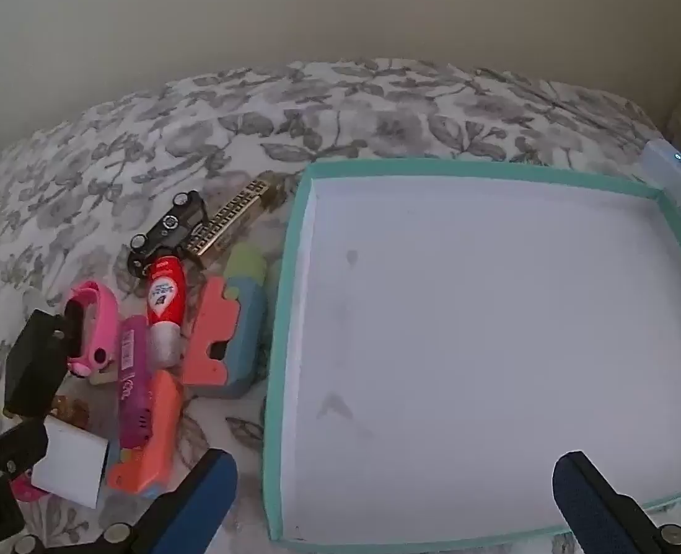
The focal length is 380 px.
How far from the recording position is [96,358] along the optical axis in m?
0.179

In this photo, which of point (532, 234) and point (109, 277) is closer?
point (532, 234)

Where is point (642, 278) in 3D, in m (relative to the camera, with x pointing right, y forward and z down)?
(0.213, 0.210, -0.009)

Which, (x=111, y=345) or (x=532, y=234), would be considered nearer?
(x=111, y=345)

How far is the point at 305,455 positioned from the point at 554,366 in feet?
0.467

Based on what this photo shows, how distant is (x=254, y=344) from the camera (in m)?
0.200

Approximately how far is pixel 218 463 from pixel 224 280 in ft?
0.476

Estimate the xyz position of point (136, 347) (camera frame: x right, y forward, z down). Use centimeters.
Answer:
(-11.6, 19.1, 3.4)

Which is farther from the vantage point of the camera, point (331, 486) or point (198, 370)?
point (198, 370)

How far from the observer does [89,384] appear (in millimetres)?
211

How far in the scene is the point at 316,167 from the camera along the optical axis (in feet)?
0.845

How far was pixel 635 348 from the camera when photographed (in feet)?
0.590

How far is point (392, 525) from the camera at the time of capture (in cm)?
14.5

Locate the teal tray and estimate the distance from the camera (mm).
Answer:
(287, 301), 198 mm

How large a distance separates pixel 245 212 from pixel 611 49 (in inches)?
21.30

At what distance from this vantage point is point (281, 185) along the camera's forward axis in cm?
29.7

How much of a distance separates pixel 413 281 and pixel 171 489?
0.600 feet

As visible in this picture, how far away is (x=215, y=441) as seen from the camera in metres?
0.182
